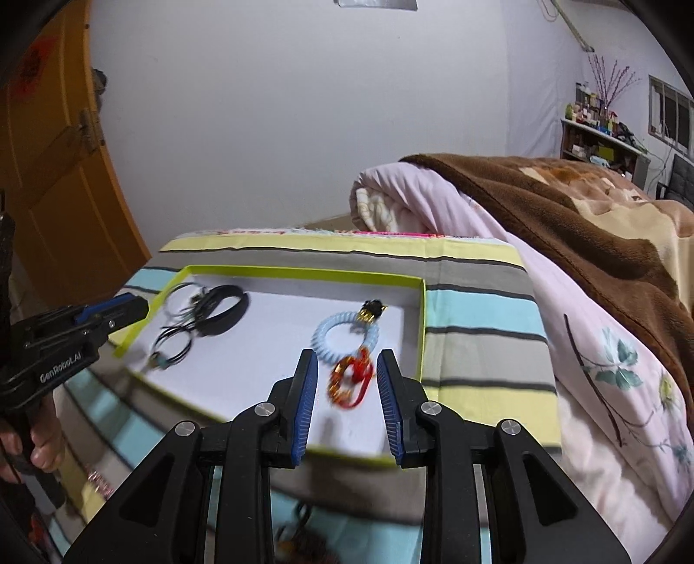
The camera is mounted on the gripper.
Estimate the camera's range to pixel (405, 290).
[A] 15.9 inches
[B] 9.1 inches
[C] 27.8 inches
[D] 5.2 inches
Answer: B
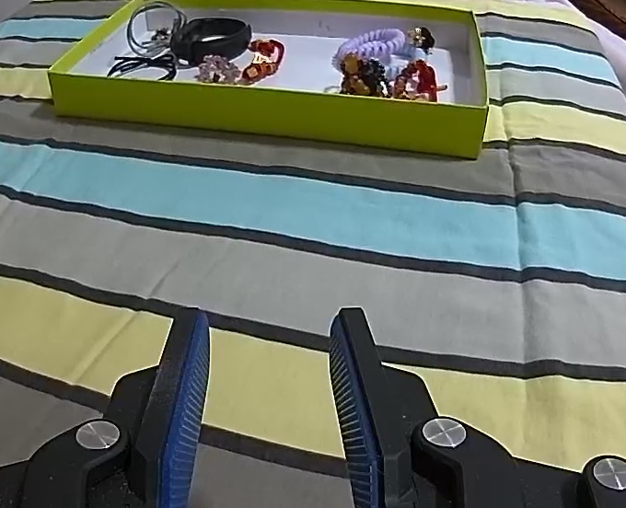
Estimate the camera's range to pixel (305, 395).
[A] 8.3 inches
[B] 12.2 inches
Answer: A
